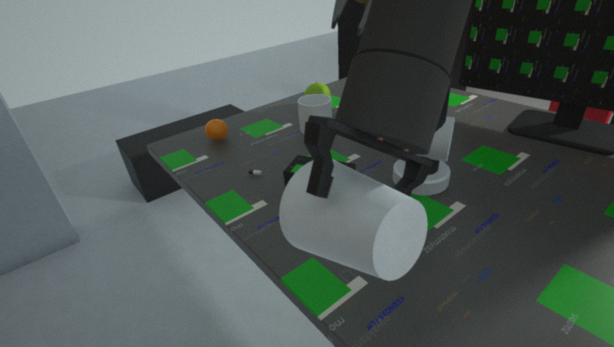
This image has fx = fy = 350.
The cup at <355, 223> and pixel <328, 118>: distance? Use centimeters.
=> about 7.3 cm
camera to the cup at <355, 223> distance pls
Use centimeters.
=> about 23.8 cm
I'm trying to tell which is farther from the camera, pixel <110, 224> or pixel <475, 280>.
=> pixel <110, 224>
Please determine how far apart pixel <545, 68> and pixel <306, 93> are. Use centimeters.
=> about 62.1 cm
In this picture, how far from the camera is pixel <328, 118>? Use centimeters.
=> about 22.8 cm
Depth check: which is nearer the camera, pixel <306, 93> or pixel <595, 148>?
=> pixel <595, 148>
